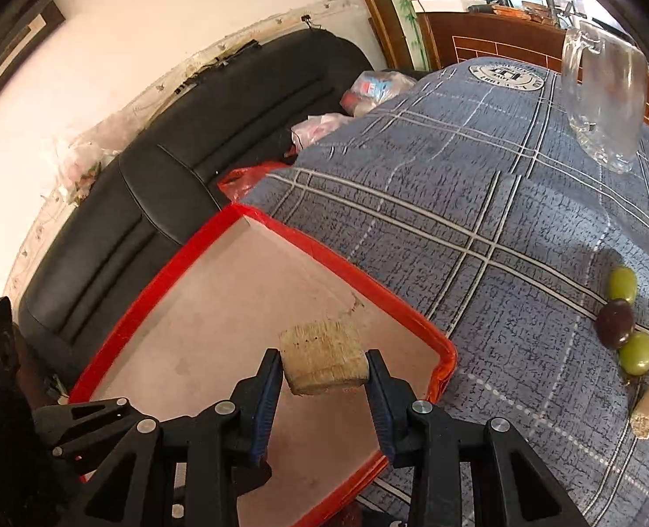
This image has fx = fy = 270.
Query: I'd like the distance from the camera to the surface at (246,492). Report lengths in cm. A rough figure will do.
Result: 9
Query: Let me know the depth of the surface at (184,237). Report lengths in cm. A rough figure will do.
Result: 78
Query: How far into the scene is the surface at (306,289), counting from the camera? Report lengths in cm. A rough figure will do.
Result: 17
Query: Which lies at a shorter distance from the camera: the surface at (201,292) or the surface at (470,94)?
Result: surface at (201,292)
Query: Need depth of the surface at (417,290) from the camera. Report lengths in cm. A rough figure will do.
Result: 15
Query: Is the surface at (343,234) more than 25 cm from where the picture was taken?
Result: Nope
